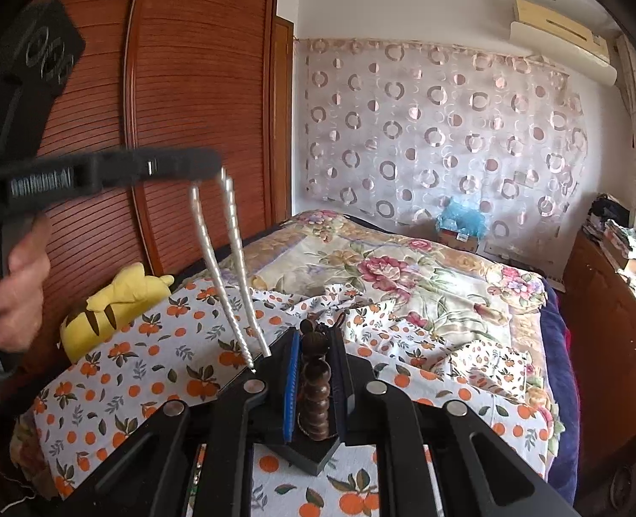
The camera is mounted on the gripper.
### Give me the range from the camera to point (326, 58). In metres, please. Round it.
~1.7 m

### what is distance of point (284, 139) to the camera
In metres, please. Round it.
~2.1 m

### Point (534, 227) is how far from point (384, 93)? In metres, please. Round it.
~1.5 m

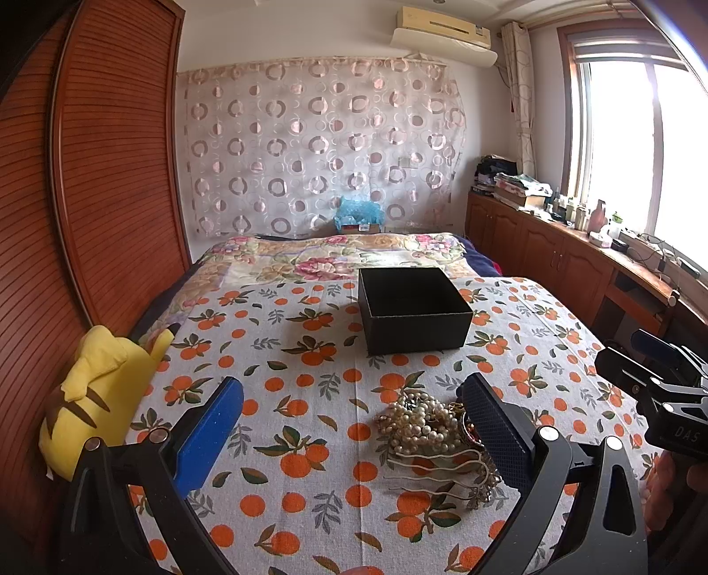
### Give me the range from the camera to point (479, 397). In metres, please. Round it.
~0.1 m

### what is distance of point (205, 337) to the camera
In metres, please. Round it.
~0.3 m

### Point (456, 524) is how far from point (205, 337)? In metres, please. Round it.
~0.4 m

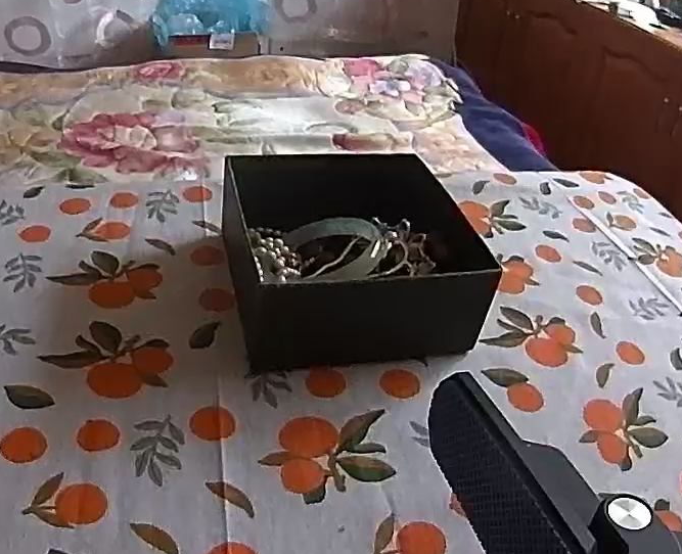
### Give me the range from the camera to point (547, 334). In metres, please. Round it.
~0.4 m

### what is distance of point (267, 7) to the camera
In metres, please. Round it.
~2.0 m

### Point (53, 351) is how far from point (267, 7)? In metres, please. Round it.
~2.0 m

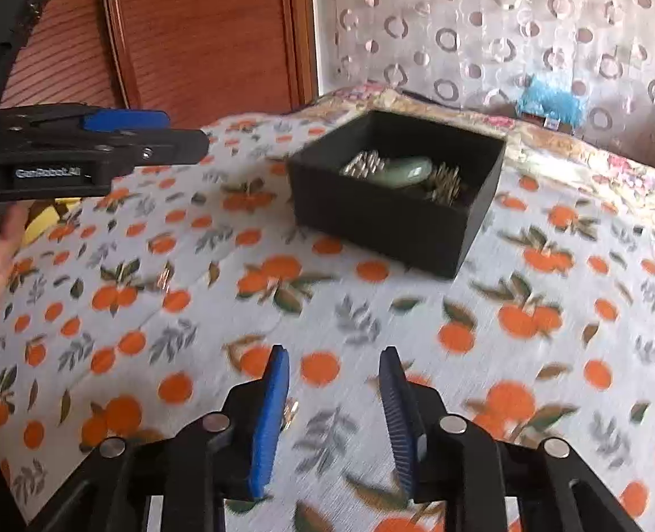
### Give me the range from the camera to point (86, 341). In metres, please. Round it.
~0.2 m

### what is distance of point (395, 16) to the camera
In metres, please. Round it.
~1.7 m

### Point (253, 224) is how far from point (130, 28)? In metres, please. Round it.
~0.8 m

